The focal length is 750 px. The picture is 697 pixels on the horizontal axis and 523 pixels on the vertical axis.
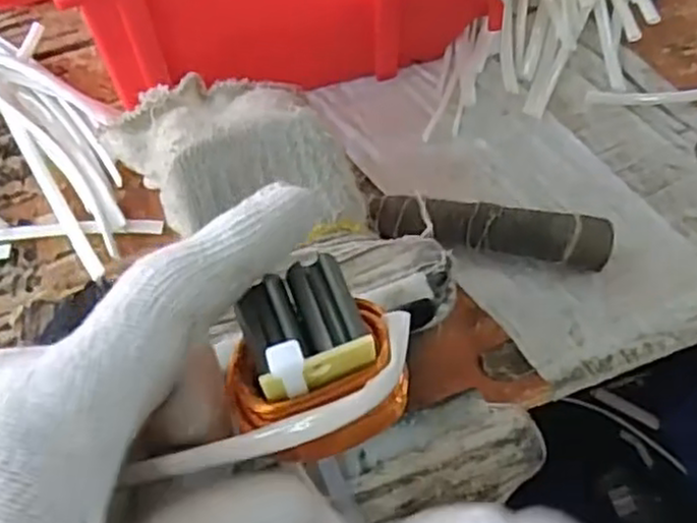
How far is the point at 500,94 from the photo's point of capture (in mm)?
481

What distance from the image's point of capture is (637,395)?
4.038 ft

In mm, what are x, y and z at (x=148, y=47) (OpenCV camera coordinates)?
(-109, -116, 406)

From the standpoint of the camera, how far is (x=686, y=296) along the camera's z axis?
0.41 m

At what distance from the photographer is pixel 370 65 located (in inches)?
18.67

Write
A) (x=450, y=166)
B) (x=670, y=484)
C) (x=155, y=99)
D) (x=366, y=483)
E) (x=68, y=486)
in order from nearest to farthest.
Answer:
(x=68, y=486) → (x=366, y=483) → (x=155, y=99) → (x=450, y=166) → (x=670, y=484)

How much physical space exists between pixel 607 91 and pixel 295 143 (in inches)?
9.84

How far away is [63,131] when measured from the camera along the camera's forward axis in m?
0.47

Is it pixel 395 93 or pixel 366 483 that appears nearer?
pixel 366 483

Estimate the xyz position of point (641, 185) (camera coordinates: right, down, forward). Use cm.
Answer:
(17.4, -4.5, 44.5)

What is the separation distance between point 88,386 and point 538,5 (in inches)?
17.57

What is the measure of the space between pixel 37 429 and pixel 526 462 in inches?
6.01

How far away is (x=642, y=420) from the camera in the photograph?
1.23m

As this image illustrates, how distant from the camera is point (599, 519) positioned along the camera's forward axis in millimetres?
1131

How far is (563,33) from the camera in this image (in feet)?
1.65

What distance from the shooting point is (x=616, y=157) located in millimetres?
457

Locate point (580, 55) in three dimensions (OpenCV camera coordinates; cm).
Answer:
(15.4, -13.7, 49.7)

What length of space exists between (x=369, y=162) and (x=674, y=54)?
0.744 ft

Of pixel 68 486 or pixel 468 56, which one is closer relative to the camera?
pixel 68 486

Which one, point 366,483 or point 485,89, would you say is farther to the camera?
point 485,89

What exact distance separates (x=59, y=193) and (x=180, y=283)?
29.8 cm

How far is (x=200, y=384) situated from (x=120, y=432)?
39mm

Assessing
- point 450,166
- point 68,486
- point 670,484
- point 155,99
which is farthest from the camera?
point 670,484
